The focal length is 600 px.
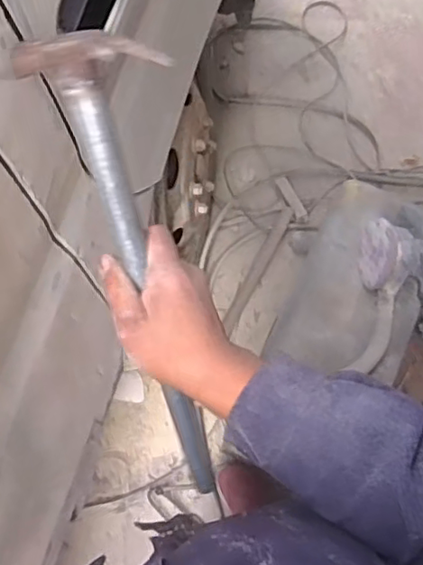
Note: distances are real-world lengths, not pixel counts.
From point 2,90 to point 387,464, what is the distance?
15.48 inches

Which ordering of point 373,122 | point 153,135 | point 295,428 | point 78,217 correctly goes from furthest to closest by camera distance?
point 373,122, point 153,135, point 78,217, point 295,428

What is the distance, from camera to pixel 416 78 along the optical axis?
1852 mm

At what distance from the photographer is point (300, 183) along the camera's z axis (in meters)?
1.67

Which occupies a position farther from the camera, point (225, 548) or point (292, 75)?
point (292, 75)

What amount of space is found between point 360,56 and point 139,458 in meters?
1.35

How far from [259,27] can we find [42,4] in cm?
153.3

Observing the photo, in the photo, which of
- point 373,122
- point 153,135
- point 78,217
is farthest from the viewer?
point 373,122

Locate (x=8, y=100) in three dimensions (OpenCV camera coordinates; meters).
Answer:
(-0.155, -0.139, 0.455)

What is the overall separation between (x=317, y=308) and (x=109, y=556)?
2.574 ft

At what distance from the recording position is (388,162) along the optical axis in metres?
1.77

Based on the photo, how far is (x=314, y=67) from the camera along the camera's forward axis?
1839 mm

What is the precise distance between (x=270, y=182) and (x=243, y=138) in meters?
0.22

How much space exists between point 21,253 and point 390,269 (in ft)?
2.69

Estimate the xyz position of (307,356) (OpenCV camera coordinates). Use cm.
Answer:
(19.6, 15.0, 123.4)

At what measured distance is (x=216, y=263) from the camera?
1626 millimetres

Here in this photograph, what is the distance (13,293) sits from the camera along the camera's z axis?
53.6 cm

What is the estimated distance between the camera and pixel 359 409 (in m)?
0.46

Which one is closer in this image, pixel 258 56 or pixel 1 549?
pixel 1 549

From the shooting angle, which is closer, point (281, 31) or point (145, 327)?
point (145, 327)

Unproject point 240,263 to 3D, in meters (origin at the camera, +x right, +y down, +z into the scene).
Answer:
(0.079, -0.053, 1.651)

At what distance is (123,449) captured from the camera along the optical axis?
1.52 m

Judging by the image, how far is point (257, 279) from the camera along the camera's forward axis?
167.1 cm
